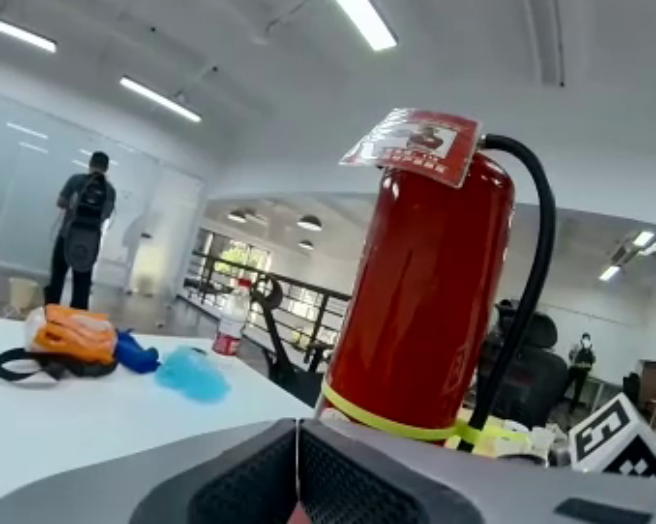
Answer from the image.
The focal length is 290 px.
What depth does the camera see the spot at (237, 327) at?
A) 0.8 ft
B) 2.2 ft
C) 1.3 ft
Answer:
B
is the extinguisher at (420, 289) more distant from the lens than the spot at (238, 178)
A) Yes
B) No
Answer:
B
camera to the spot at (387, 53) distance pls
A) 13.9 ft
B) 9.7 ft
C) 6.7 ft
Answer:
B
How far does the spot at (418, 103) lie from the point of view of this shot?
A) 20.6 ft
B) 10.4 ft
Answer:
B
